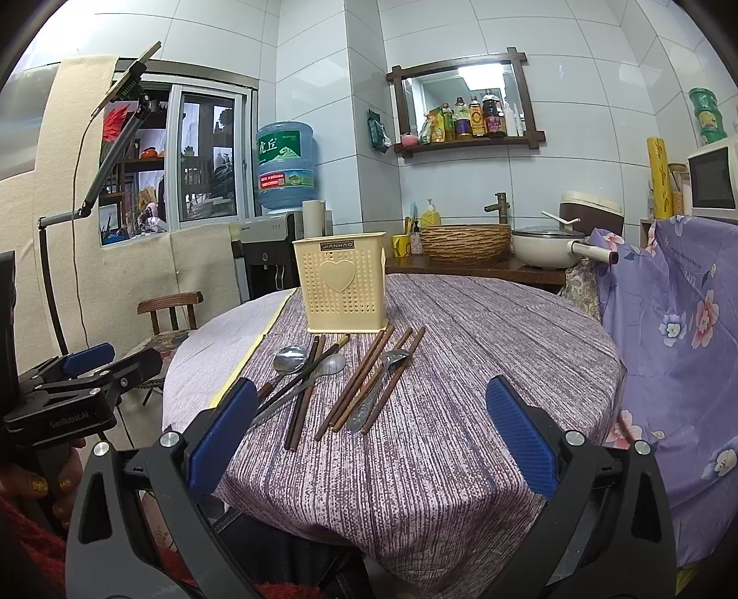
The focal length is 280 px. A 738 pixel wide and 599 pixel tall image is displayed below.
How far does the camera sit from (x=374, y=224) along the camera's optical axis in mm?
1238

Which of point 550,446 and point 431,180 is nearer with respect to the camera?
point 550,446

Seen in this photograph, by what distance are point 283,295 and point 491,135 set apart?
3.596ft

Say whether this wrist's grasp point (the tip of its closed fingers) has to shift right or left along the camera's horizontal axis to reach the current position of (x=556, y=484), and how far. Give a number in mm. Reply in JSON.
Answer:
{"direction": "right", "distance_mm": 49}

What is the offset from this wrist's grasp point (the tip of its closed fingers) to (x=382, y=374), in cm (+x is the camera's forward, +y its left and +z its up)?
(18.1, -1.3, -5.0)

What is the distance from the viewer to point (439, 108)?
3.713 feet

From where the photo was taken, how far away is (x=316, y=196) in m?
1.239

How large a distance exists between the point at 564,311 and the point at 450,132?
3.560 feet

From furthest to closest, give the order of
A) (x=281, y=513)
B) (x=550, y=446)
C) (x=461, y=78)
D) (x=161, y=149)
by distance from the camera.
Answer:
(x=461, y=78) > (x=161, y=149) > (x=281, y=513) > (x=550, y=446)

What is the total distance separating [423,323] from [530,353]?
0.629ft

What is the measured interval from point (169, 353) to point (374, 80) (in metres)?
1.482

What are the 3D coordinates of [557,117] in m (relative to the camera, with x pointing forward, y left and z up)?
(0.913, -0.883, 0.851)

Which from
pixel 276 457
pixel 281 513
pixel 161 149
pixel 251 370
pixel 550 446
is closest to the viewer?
pixel 550 446

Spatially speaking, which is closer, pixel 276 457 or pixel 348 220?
pixel 276 457

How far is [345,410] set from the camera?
0.851 ft

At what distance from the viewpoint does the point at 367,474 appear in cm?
17.8

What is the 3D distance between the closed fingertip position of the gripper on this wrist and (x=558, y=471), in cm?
9.1

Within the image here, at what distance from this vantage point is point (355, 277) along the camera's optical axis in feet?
1.399

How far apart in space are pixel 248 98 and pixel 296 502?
5.188ft

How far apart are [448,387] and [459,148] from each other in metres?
1.307

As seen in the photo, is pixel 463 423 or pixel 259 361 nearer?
pixel 463 423

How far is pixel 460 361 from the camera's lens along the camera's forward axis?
0.333 metres

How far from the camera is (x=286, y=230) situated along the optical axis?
3.290 ft

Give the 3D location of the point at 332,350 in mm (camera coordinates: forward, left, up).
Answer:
(377, 50, -72)

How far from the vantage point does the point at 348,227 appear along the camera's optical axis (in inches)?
47.15

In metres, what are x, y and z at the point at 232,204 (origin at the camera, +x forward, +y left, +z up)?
(1.182, 0.653, 0.443)

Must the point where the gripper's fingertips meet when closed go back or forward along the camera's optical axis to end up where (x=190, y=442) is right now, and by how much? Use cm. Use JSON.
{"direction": "back", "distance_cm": 6.5}
